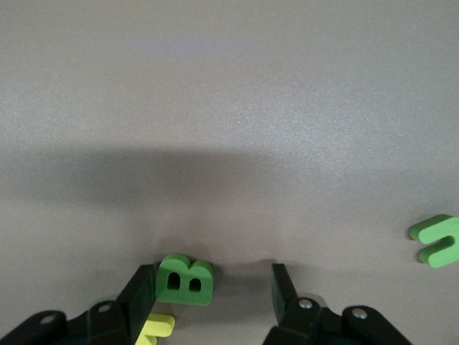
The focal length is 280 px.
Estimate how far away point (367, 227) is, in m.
0.153
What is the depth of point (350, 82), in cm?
14.6
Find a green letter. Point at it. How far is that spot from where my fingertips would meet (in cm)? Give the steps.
Where the fingertips would meet: pixel (212, 274), depth ≈ 16.4 cm
Green letter: pixel (185, 279), depth ≈ 15.0 cm
Ahead = object depth − fingertip depth = 15.0 − 16.4 = -1.4 cm
Right of the fingertips ≈ -1.4 cm
Down from the fingertips ≈ -0.3 cm
Distance = √(ahead² + right² + down²) = √((-1.4)² + (-1.4)² + (-0.3)²) = 2.0 cm
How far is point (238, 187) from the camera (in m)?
0.152
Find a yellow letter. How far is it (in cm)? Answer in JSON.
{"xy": [155, 330], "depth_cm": 15.2}
